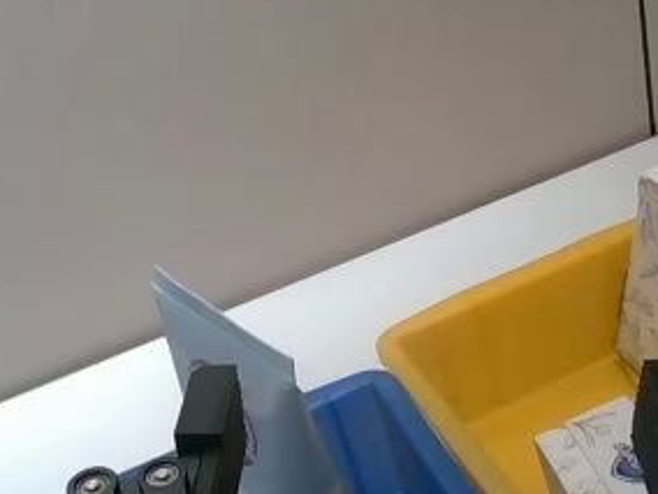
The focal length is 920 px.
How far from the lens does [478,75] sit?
62.3cm

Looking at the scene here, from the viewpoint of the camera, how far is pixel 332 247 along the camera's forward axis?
634 mm

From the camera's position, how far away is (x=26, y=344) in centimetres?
56.7

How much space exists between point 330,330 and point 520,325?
15.2cm

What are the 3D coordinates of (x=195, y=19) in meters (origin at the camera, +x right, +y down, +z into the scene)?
(-0.074, -0.128, 0.528)

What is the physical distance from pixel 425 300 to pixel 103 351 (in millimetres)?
207

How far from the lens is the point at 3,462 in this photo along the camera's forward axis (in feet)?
1.674

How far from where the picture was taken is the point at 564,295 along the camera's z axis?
1.474 feet

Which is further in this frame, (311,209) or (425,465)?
(311,209)

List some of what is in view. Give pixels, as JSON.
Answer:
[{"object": "taller tube", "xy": [251, 446]}]

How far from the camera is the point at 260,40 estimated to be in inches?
21.62

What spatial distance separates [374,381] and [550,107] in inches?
13.30

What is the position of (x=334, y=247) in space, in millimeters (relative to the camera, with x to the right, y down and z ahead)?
(5, 0, 635)

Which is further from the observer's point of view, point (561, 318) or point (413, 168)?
point (413, 168)

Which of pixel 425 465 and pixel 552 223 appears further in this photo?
pixel 552 223

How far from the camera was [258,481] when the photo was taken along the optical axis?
277mm

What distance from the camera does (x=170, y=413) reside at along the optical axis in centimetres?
52.0

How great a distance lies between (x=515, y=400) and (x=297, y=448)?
217 millimetres
